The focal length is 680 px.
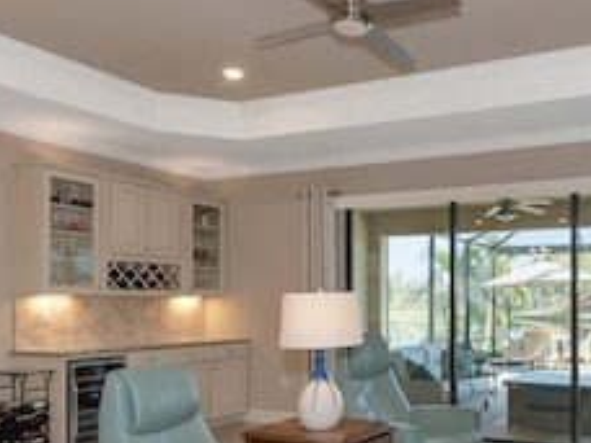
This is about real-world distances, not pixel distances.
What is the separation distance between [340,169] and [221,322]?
6.87ft

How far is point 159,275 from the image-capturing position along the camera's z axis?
22.7ft

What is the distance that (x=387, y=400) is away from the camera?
14.0ft

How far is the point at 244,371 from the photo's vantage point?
23.6 ft

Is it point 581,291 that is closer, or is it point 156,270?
point 581,291

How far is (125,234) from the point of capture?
6.59 metres

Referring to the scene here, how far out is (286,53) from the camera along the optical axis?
5130mm

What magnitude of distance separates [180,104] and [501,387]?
3688mm

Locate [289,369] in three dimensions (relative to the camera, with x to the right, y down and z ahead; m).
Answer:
(-0.04, 1.50, 6.94)

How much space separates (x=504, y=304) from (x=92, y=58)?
12.2 feet

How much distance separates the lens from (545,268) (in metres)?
5.74

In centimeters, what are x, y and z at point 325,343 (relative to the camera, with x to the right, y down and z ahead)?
(16, 60, 334)

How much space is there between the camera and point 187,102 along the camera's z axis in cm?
634

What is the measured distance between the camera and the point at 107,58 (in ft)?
18.2

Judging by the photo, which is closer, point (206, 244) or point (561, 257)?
point (561, 257)

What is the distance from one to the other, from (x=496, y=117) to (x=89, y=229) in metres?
3.49

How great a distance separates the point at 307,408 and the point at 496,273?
3182 mm

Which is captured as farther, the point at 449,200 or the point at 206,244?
the point at 206,244

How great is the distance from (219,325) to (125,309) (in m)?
0.97

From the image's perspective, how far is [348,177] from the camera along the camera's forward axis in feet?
22.3

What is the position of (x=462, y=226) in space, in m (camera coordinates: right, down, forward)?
(1.56, 0.05, 6.25)
